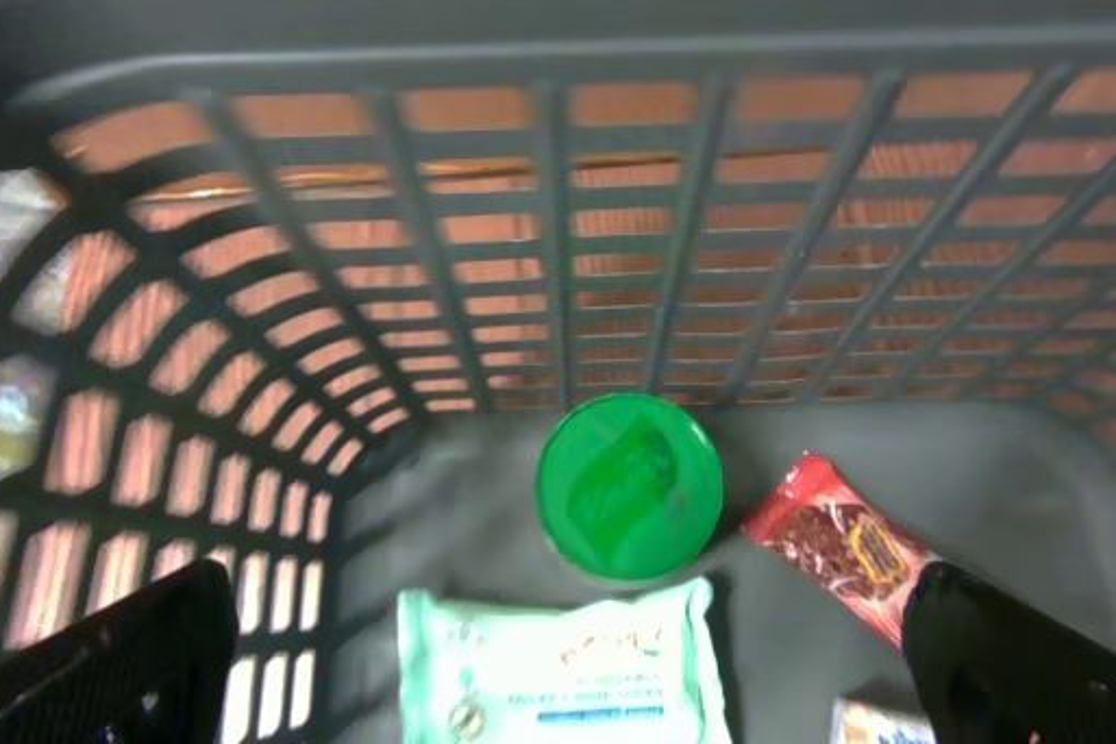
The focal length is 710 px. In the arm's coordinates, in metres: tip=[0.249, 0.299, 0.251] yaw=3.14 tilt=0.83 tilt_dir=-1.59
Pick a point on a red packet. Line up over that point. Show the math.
Red packet: pixel (851, 549)
Spot straight below the gripper: (552, 621)
Error right in the image ≈ 0.126 m
Error up in the image ≈ 0.029 m
Image right, in the arm's axes = (cos(yaw), sin(yaw)) = (cos(3.14), sin(3.14)) = (-1.000, 0.002)
Image up, in the arm's axes = (-sin(yaw), cos(yaw)) = (-0.002, -1.000)
Move = error right × image right + error up × image up = 0.126 × (-1.000, 0.002) + 0.029 × (-0.002, -1.000) = (-0.126, -0.029) m
New position = tip + move = (0.249, 0.299) + (-0.126, -0.029) = (0.123, 0.270) m
Length of the move = √((-0.126)² + (-0.029)²) = 0.129 m
Lined up before moving (within 0.02 m)? 0.129 ≥ 0.02, so no
